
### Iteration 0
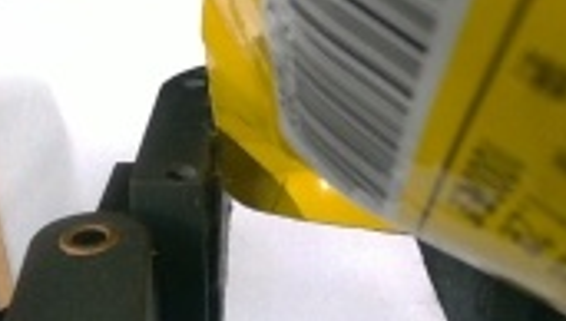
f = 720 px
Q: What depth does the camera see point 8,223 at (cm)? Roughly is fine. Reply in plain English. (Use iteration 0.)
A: About 26 centimeters from the camera.

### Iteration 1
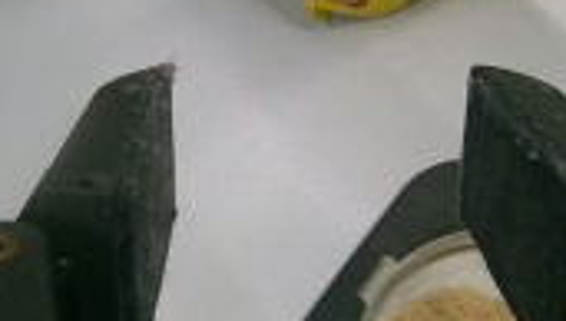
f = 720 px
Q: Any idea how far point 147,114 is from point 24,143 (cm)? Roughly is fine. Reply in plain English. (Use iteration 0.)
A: approx 5 centimeters
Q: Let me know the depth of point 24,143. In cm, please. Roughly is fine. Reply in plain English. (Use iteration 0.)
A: Estimated at 28 centimeters.
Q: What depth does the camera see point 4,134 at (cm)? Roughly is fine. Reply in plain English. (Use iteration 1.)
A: Depth: 28 centimeters.
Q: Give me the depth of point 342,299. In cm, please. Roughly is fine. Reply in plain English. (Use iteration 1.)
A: It's about 15 centimeters away.
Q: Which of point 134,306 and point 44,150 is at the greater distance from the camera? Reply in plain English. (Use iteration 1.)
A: Looks like point 44,150.
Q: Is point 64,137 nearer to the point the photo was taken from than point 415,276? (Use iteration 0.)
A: no
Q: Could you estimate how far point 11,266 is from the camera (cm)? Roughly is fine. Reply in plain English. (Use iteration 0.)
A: 25 centimeters or so.
